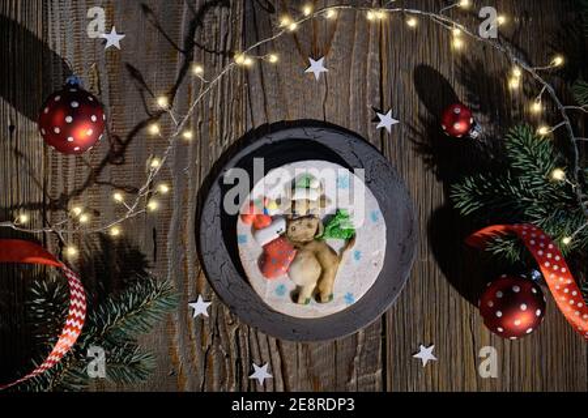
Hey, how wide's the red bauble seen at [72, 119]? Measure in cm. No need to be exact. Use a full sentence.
The red bauble seen at [72, 119] is approximately 6 centimeters in width.
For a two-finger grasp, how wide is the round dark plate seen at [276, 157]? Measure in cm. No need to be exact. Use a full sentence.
The real-world width of the round dark plate seen at [276, 157] is close to 20 centimeters.
